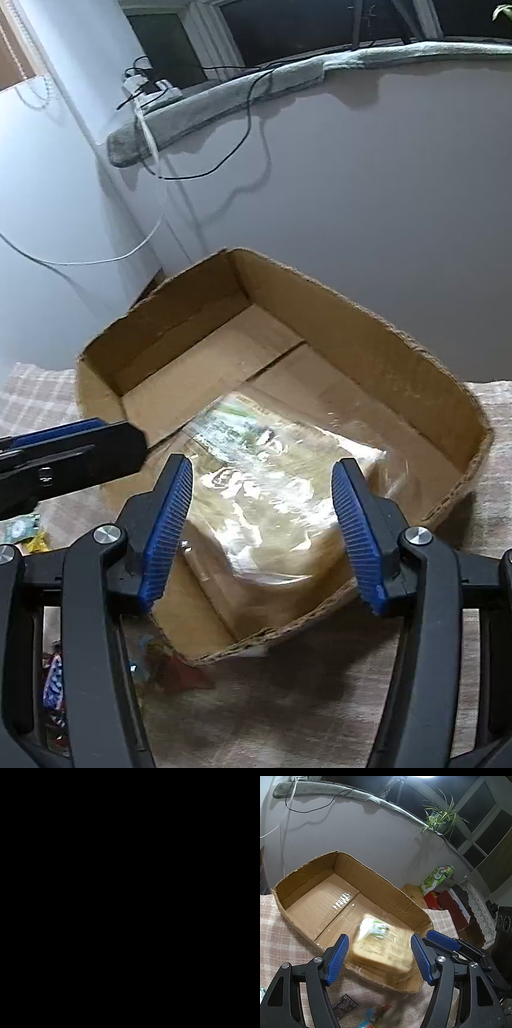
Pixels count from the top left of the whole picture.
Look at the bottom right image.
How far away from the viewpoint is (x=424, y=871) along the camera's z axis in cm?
83.0

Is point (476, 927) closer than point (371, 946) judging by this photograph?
No

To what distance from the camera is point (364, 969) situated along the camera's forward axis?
170 mm

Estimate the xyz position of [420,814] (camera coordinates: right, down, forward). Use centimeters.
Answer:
(19.3, -47.0, 50.0)

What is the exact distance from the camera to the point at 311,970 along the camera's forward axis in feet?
0.190

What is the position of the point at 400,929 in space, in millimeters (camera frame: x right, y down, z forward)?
(26, 51, 217)

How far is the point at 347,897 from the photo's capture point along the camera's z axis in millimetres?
240

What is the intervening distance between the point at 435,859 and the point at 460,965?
0.815 meters

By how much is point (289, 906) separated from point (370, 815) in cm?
48.0

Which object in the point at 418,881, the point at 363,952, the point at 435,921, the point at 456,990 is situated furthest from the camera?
the point at 418,881

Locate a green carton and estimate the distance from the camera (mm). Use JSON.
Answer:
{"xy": [437, 878], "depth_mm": 825}

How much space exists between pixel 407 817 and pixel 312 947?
2.023ft

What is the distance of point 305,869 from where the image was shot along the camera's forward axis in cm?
16.5

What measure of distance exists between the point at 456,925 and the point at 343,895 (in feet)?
2.669

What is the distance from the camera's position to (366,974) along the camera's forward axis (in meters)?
0.167

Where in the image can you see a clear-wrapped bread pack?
(383, 950)

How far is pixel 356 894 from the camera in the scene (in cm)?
25.8

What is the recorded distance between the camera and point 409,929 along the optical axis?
0.276 meters

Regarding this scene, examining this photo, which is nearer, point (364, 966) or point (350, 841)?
point (364, 966)

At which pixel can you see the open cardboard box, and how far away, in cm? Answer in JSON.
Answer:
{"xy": [336, 867], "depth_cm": 24.9}
